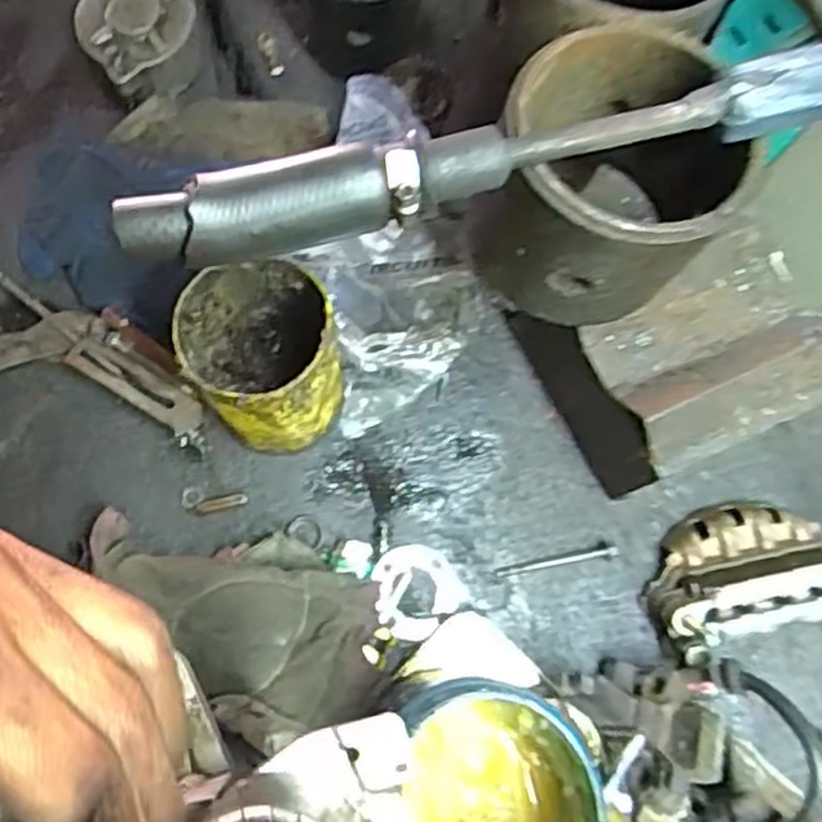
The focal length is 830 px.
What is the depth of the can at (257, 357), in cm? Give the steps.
Endpoints: (258, 260), (258, 452)
Real size ≈ 10.0 cm
Apparent size = 452 - 260 = 192 px
Depth = focal length * real size / apparent size = 830 * 10.0 / 192 = 43.2 cm
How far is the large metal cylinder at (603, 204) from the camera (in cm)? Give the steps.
Endpoints: (611, 21), (611, 322)
Real size ≈ 11.5 cm
Apparent size = 322 - 21 = 301 px
Depth = focal length * real size / apparent size = 830 * 11.5 / 301 = 31.7 cm
